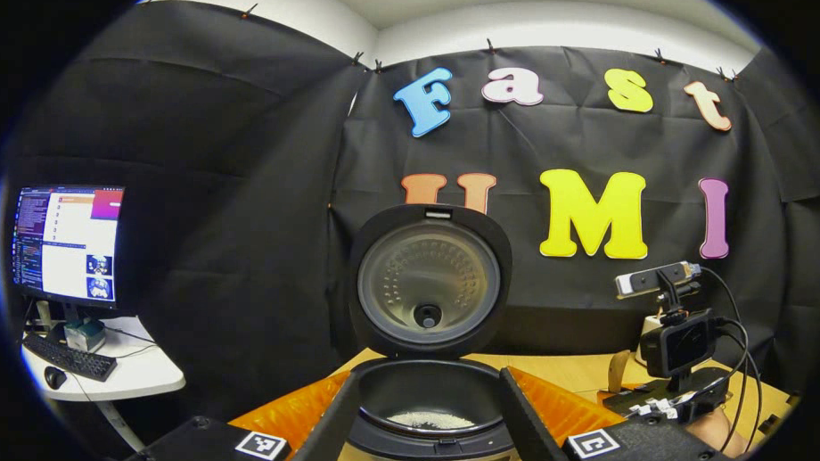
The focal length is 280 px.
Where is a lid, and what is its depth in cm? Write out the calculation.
Location: (429, 281)
Opposite edges: (352, 279), (508, 282)
Size in the image = sqrt((508 - 352)^2 + (282 - 279)^2) = 156 px
True size: about 22.3 cm
Depth = focal length * true size / size in the image = 280 * 22.3 / 156 = 40.0 cm
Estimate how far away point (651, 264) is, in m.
0.676
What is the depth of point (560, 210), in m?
0.785
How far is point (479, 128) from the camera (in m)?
0.895
